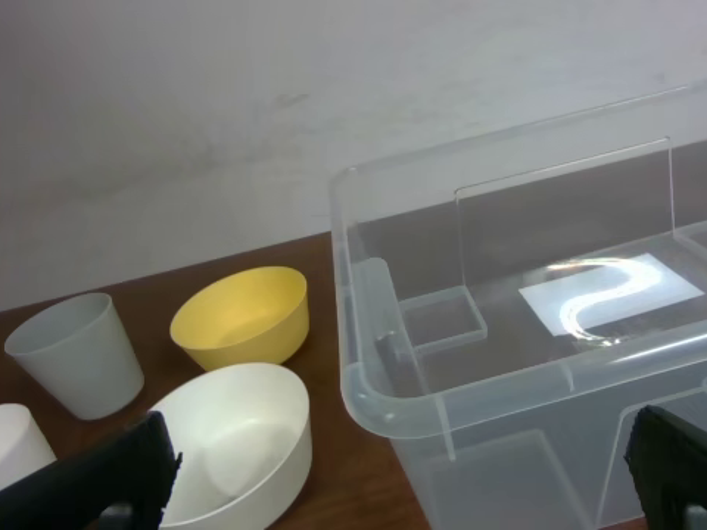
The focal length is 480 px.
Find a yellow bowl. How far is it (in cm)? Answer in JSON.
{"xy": [243, 321], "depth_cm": 44.6}
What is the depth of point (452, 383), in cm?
34.3
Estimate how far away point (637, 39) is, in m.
0.57
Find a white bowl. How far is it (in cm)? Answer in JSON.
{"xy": [236, 412], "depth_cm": 33.9}
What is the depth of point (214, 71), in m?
0.54
